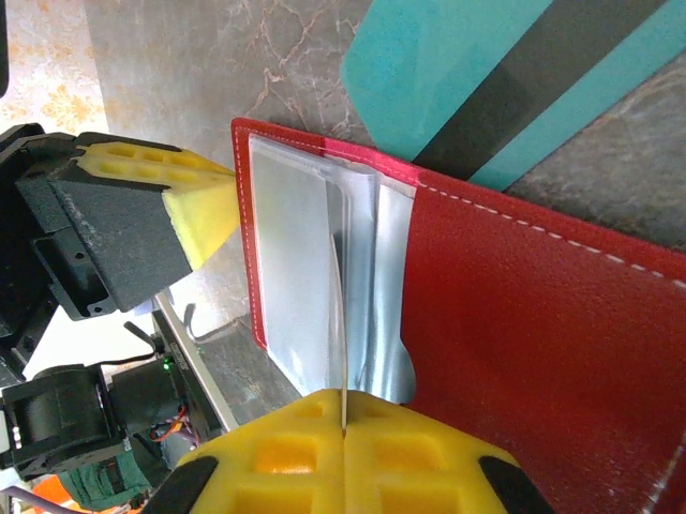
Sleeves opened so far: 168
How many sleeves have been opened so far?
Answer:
So far, 168 sleeves have been opened.
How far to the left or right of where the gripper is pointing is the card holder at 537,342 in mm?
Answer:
Right 35 millimetres
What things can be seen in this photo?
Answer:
Red wallet with clear sleeves, yellow gripper fingers, black robot parts, teal and dark striped item, grey marbled surface
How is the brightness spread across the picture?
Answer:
Most of the scene is clearly lit, but a patch on the left is blown out to white.
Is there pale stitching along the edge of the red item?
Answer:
Yes, a line of pale stitching runs along its edge.
